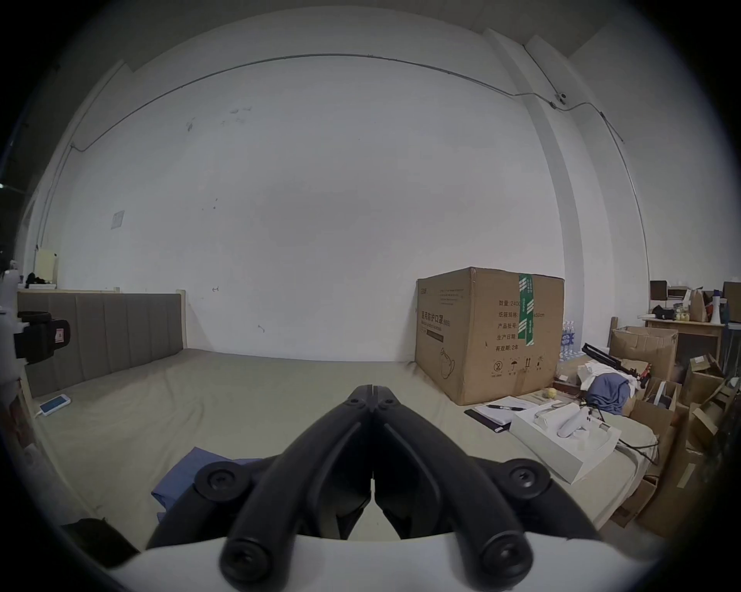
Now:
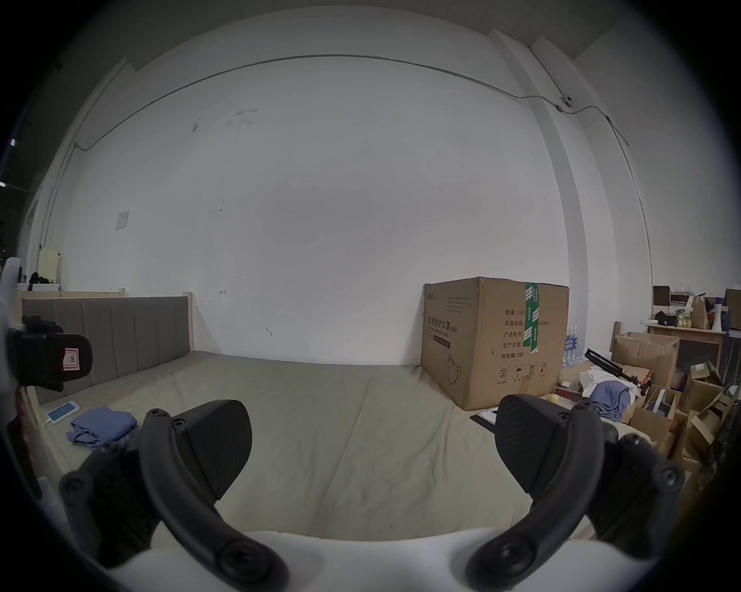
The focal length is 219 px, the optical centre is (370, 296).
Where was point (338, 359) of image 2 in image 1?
[331, 355]
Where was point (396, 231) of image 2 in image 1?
[388, 226]
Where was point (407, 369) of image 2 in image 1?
[401, 365]
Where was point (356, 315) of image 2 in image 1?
[348, 310]
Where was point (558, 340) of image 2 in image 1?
[554, 333]
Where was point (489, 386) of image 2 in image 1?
[484, 380]
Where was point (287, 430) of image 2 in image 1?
[274, 424]
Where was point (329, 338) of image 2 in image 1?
[321, 335]
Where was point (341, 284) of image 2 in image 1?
[333, 279]
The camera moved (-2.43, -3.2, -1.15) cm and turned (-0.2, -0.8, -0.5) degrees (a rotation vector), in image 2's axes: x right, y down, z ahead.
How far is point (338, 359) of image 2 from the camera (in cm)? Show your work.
Match in image 1: (331, 355)
Lens distortion: small
With the camera's turn undone = (331, 355) rotated by (0.2, 0.8, 0.5) degrees = (334, 354)
Disparity in y = 354 - 359 = -5 px, too small to triangulate
Depth ≈ 126.0 cm
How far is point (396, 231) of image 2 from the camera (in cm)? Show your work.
Match in image 1: (388, 226)
Lens distortion: small
With the camera's turn undone = (388, 226) rotated by (0.2, 0.8, 0.5) degrees = (392, 225)
Disparity in y = 225 - 231 = -6 px, too small to triangulate
Depth ≈ 129.4 cm
